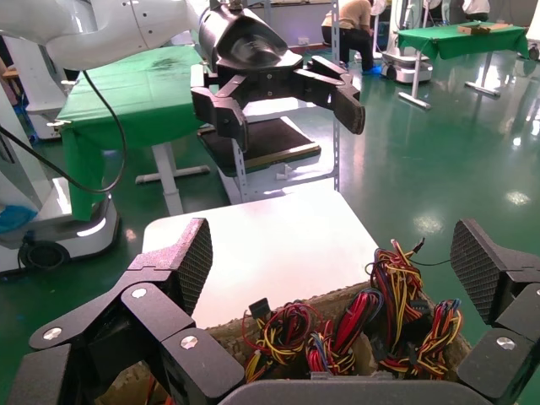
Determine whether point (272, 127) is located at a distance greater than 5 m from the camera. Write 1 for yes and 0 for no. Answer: 0
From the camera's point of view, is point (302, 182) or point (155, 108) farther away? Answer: point (302, 182)
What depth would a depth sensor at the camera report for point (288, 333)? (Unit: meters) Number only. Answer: 0.39
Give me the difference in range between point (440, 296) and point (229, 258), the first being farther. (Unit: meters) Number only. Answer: 0.70
